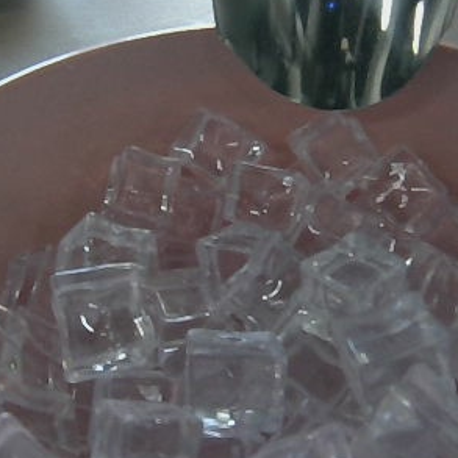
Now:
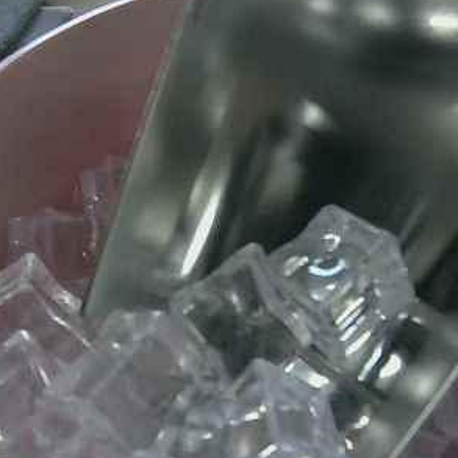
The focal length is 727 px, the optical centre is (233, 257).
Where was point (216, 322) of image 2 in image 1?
moved
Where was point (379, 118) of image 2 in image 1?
moved
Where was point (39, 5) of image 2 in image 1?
out of view
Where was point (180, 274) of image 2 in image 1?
moved
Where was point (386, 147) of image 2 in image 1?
moved
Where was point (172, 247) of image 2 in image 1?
moved
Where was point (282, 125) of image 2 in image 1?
moved
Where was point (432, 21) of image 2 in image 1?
moved
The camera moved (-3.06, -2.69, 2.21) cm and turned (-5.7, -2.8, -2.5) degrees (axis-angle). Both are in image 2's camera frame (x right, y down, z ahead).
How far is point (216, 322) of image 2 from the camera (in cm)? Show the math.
Match in image 1: it moved, so can't triangulate
Estimated depth ≈ 18.2 cm
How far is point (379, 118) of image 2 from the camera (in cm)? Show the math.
Match in image 1: it moved, so can't triangulate
Estimated depth ≈ 18.4 cm
